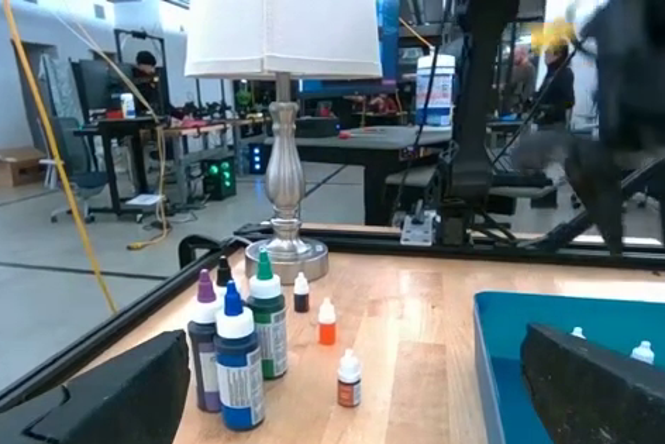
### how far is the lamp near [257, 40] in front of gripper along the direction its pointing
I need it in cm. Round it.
42 centimetres

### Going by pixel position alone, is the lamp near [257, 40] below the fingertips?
no

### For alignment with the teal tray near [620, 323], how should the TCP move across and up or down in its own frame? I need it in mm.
right 262 millimetres, down 134 millimetres

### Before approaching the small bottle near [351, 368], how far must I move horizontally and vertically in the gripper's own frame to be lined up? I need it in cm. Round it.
right 2 centimetres, down 16 centimetres

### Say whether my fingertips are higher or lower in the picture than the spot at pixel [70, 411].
higher

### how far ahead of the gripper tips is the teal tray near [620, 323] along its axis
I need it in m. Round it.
0.26 metres

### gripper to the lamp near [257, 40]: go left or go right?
left

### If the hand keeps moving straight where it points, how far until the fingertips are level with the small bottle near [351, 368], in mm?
232 millimetres

